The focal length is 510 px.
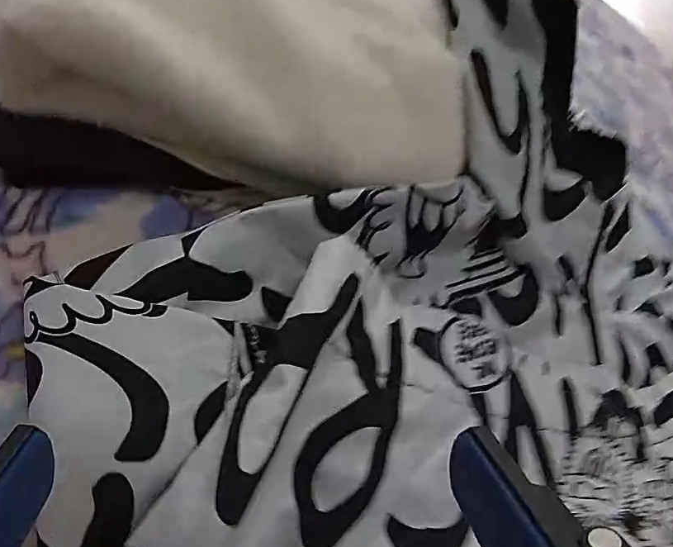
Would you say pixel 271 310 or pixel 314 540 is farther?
pixel 271 310

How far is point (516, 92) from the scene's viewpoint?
11.40 inches

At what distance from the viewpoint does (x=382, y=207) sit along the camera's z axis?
0.816ft

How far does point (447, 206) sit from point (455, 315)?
2.27 inches

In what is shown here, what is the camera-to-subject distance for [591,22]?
0.743 metres

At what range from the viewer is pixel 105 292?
205mm

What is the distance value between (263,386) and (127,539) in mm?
79

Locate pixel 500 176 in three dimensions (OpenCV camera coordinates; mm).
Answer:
(96, -56, 284)

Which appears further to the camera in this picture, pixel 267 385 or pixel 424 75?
pixel 424 75

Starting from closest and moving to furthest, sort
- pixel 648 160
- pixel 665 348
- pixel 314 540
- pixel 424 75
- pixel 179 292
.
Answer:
pixel 314 540 < pixel 179 292 < pixel 424 75 < pixel 665 348 < pixel 648 160

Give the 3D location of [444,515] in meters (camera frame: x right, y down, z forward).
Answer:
(0.047, 0.095, 0.187)

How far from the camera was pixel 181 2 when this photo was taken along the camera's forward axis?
0.217 m

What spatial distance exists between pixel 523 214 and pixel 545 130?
2.45 inches

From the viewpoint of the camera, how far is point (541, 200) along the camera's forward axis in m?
0.303

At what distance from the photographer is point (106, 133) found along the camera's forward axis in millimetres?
225

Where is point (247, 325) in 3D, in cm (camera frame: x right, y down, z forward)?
(-3.8, 2.3, 21.7)

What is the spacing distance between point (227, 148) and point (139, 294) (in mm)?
79

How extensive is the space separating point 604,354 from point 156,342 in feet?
0.952

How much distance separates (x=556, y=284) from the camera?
1.058 feet

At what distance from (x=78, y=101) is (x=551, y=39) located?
0.955 feet

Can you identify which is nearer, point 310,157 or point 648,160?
point 310,157

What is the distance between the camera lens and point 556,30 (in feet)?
0.955

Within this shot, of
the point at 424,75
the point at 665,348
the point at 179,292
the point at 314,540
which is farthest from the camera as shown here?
the point at 665,348
